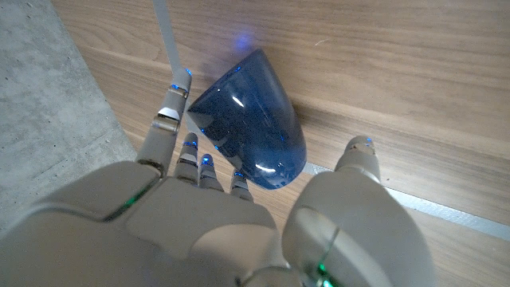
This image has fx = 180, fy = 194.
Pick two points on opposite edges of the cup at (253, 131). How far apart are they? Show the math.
Real size ~ 7.3 cm
Edge pixels: (225, 157), (288, 100)
Size in pixels = sqrt((288 - 225)**2 + (157 - 100)**2) = 85 px
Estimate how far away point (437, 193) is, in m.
0.178
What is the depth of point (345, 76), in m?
0.154
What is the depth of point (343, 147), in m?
0.194
